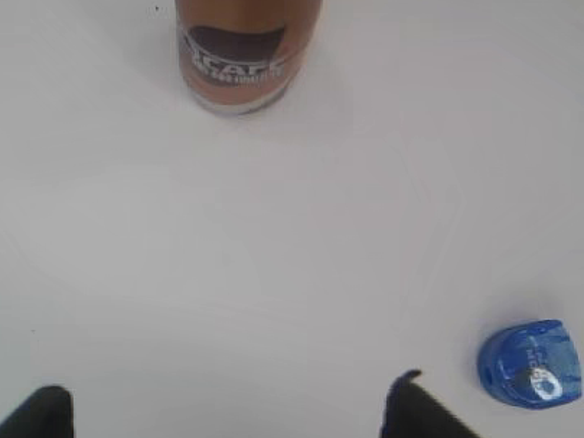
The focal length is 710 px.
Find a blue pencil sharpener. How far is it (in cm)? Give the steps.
Location: (532, 366)
Opposite edges: (519, 325), (538, 409)
Span in pixels = sqrt((538 - 519)^2 + (409 - 325)^2) = 86 px
Actual span ≈ 3.7 cm
Depth = focal length * actual span / span in pixels = 710 * 3.7 / 86 = 30.5 cm
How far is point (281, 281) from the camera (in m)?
0.33
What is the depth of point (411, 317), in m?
0.33
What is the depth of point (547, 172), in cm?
34.0
